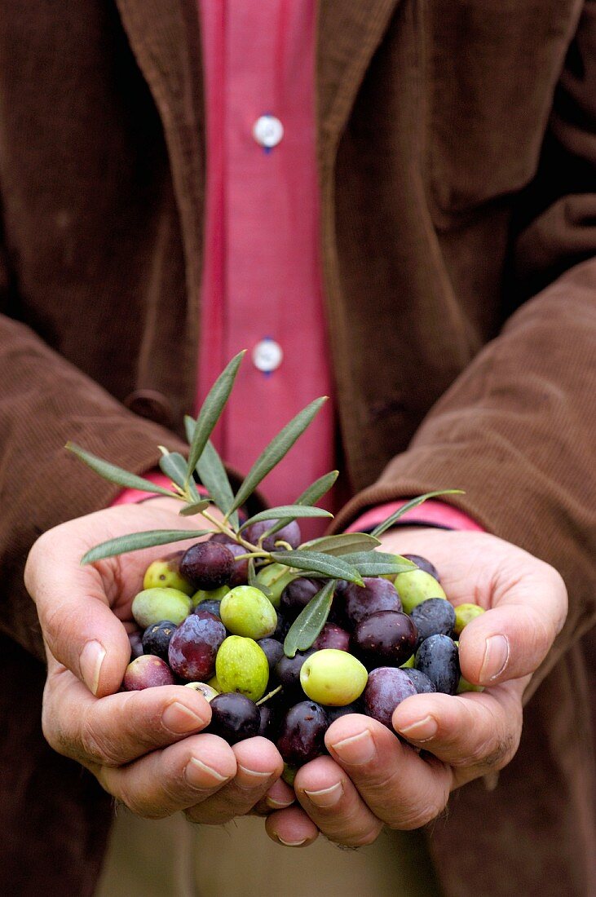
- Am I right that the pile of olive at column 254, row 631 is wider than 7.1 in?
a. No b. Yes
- a
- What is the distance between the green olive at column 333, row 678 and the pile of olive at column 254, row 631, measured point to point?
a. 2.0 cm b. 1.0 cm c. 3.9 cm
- c
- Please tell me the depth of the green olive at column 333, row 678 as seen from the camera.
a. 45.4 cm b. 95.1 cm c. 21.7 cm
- a
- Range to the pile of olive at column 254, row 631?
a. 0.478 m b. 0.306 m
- a
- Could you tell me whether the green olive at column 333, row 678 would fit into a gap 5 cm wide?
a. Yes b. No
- a
